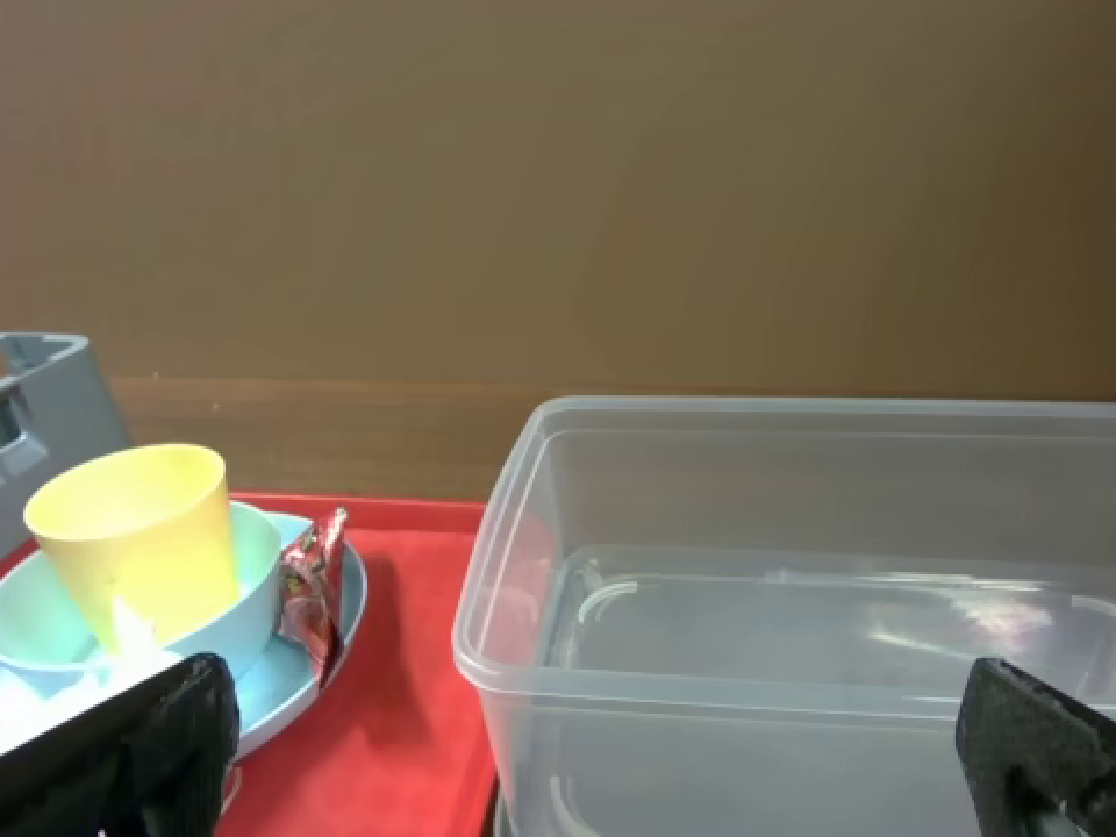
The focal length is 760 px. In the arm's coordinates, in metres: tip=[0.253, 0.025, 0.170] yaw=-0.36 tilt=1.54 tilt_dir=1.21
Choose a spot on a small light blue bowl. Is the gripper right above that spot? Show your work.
Small light blue bowl: pixel (33, 626)
Where the gripper would land: below the picture
Offset right in the picture ≈ -0.244 m
Offset up in the picture ≈ 0.173 m
Picture right, in the arm's axes = (cos(yaw), sin(yaw)) = (cos(-0.36), sin(-0.36)) = (0.936, -0.352)
Picture up, in the arm's axes = (-sin(yaw), cos(yaw)) = (0.352, 0.936)
Move = offset right · picture right + offset up · picture up = -0.244 · (0.936, -0.352) + 0.173 · (0.352, 0.936) = (-0.167, 0.248) m
Target = tip + move = (0.253, 0.025) + (-0.167, 0.248) = (0.086, 0.273) m
Distance to move = √((-0.167)² + 0.248²) = 0.299 m
Lined up (within 0.02 m)? 0.299 ≥ 0.02, so no
